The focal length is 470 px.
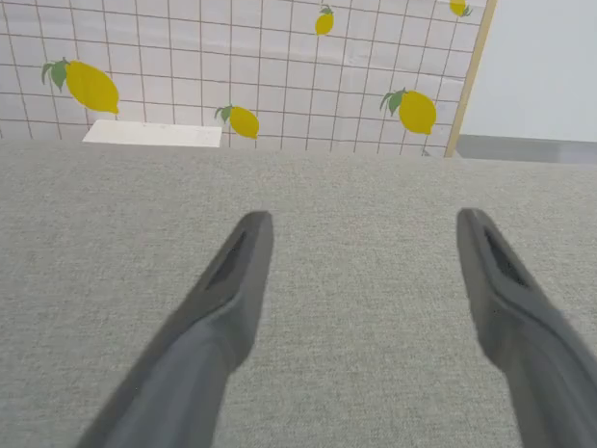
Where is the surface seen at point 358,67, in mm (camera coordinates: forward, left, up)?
(837, -109, 285)

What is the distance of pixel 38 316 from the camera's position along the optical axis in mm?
231

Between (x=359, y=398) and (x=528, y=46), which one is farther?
(x=528, y=46)

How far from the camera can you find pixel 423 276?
26.1cm

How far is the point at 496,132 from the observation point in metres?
1.131

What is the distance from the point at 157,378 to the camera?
71mm

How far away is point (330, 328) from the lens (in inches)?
9.06

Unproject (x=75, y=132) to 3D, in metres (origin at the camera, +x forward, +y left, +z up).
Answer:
(0.876, 0.397, 0.166)

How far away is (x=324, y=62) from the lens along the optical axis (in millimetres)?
828

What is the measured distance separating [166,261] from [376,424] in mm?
139

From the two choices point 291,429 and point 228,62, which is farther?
point 228,62

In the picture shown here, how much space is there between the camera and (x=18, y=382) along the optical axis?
20.4 centimetres

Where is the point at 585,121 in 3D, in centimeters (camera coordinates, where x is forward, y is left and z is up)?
(113.3, -73.9, 26.3)

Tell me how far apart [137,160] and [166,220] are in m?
0.087

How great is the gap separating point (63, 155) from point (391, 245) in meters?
0.249

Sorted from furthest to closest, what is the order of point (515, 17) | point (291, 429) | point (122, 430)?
point (515, 17)
point (291, 429)
point (122, 430)

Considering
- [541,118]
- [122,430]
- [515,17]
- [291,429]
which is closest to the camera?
[122,430]

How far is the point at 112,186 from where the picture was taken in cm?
32.5

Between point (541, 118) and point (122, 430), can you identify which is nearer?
point (122, 430)

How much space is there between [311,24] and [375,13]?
11.1 centimetres

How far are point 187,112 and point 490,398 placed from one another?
77.9cm

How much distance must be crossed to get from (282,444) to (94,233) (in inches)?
6.55

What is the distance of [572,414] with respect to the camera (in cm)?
6.4
